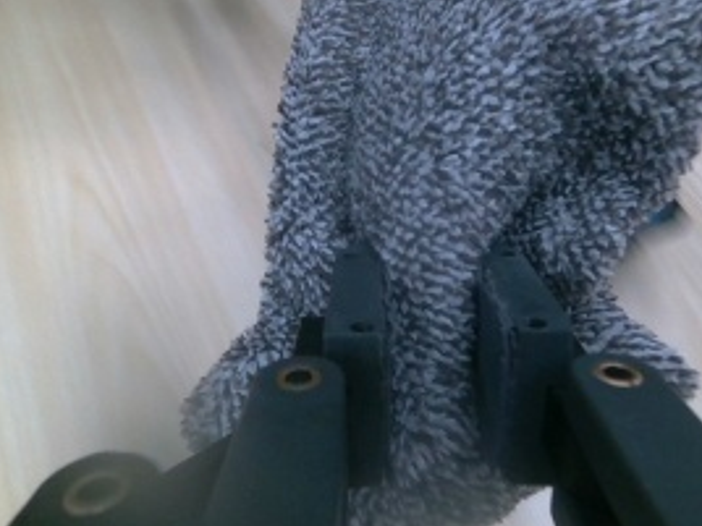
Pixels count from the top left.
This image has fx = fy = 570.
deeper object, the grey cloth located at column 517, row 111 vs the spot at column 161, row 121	The spot at column 161, row 121
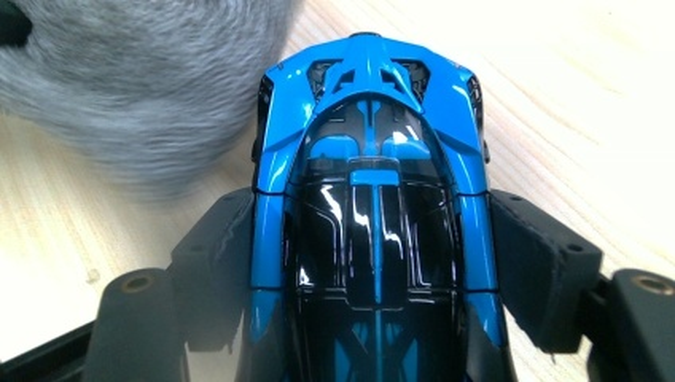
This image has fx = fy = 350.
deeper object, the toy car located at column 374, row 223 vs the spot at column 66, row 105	The spot at column 66, row 105
